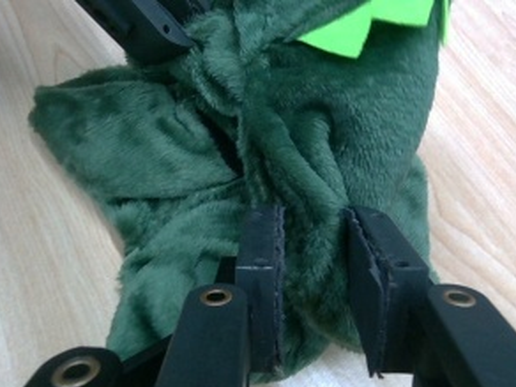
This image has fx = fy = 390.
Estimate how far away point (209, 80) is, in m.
0.143
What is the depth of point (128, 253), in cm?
14.6
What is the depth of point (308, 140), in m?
0.114
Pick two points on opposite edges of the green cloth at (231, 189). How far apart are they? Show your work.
True size ≈ 13.5 cm
Opposite edges: (85, 189), (424, 189)
Size in pixels = 424 − 85 = 339 px
